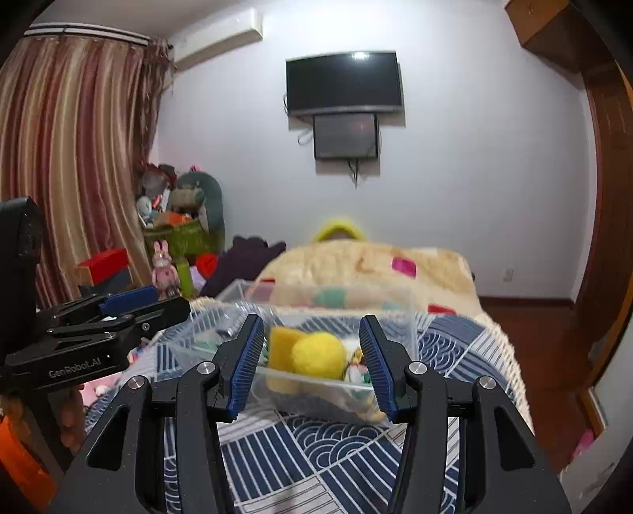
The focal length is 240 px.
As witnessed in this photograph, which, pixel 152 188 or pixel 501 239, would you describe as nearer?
pixel 501 239

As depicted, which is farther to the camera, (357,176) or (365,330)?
(357,176)

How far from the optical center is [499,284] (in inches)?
56.12

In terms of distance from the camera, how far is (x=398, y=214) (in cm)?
149.7

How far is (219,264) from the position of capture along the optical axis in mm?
862

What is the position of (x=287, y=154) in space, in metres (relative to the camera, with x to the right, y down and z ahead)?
(-0.151, -0.739, 1.552)

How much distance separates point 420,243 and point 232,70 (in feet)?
6.310

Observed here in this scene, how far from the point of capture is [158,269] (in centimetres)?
101.0

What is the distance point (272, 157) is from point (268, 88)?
1.760 ft

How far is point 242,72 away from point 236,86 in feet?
0.437

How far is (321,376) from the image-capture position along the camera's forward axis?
0.189m

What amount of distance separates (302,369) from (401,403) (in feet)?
0.459

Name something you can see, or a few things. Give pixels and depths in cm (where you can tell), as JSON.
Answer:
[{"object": "yellow fuzzy ball", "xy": [319, 354], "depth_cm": 19.6}, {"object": "patterned cloth", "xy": [330, 443], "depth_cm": 18.3}, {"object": "yellow sponge", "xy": [278, 348], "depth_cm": 22.2}, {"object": "clear plastic bin", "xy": [410, 316]}, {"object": "cream blanket", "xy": [376, 265], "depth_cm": 76.6}, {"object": "striped curtain", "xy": [71, 166]}]

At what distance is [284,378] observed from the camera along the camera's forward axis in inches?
7.53

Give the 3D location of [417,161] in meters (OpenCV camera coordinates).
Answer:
(0.673, -0.631, 1.339)

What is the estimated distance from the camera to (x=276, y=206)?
1.711 m

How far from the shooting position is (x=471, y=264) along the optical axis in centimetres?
145.5
